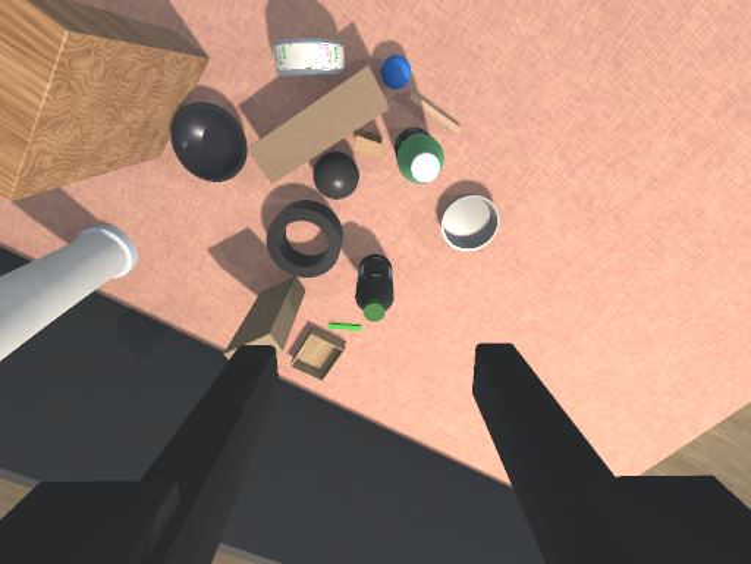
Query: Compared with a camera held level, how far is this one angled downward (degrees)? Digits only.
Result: 63
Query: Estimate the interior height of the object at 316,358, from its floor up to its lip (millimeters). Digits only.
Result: 26
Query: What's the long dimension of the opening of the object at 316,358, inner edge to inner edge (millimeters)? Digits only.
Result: 84
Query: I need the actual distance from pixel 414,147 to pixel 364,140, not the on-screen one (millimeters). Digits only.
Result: 78
